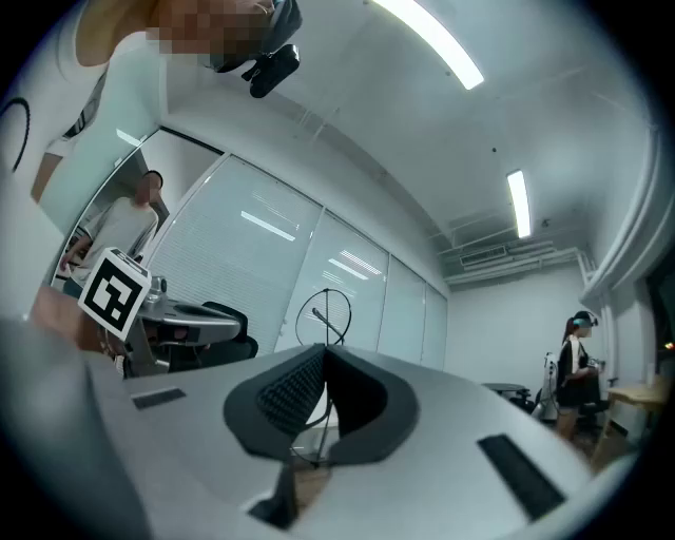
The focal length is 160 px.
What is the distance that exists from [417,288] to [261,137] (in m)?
2.814

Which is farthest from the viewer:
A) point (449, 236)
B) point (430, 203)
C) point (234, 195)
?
point (449, 236)

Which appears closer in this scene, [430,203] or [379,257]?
[379,257]

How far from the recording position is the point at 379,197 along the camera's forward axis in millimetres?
2188

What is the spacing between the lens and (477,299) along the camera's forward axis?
256.9 centimetres

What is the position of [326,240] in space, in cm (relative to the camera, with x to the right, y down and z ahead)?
(-8.9, -27.6, 153.2)

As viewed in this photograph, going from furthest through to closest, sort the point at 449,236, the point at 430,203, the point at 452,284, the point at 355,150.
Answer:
the point at 452,284 > the point at 449,236 > the point at 430,203 > the point at 355,150

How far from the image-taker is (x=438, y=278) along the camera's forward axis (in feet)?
9.396

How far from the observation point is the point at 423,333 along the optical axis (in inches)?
87.02

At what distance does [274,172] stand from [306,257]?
866 mm

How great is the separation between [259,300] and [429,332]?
260.7 cm

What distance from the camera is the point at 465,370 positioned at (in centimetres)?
217.4

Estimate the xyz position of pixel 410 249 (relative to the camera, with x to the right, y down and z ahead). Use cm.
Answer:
(120.5, -31.9, 240.7)

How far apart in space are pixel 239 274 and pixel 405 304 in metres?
1.987

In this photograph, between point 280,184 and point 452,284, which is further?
point 452,284

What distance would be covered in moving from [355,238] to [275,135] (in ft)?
4.816

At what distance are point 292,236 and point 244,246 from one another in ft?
1.340

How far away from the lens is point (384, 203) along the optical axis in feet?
7.333

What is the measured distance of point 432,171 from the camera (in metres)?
1.761

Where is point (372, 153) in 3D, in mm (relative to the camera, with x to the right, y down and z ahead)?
(488, -1520, 1794)

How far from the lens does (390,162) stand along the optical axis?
184.5 centimetres

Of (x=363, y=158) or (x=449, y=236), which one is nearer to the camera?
(x=363, y=158)

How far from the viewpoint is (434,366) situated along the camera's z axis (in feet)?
7.470
